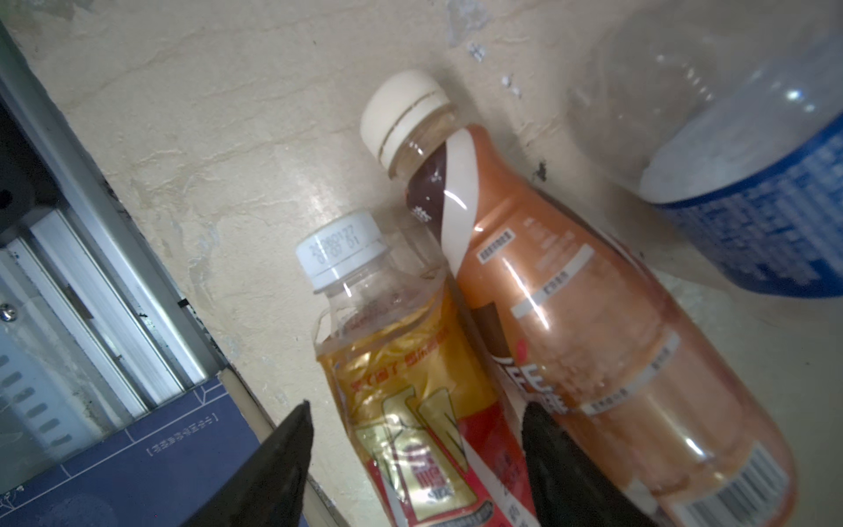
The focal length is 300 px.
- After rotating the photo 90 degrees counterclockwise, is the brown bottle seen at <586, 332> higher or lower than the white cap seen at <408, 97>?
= higher
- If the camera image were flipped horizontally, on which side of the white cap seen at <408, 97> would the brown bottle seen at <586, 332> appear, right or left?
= left
